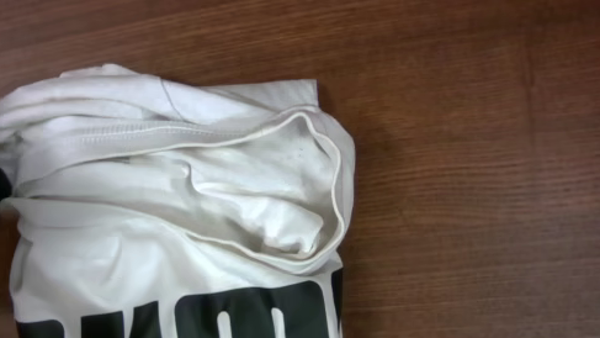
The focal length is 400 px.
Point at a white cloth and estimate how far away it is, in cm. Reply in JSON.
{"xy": [182, 180], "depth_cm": 22.2}
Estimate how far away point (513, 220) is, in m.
0.225
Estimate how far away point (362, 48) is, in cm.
23.2
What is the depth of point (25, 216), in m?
0.228
